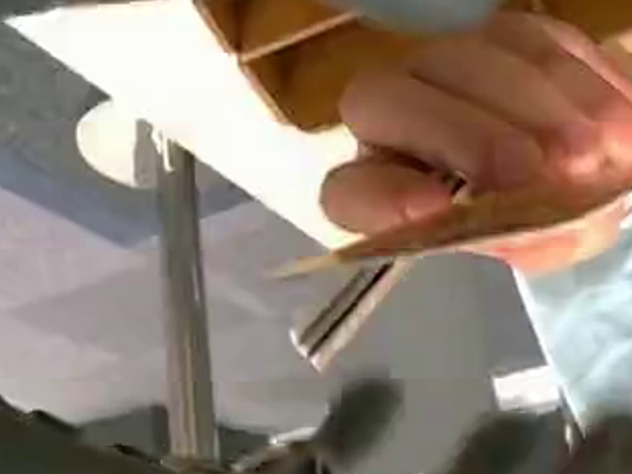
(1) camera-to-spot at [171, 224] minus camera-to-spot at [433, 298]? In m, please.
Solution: 0.524 metres
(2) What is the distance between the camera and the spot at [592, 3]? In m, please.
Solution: 0.293 metres
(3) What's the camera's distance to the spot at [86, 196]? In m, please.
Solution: 2.097 metres
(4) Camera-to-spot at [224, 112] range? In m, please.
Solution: 0.541 metres
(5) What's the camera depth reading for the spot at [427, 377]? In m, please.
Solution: 1.199 metres
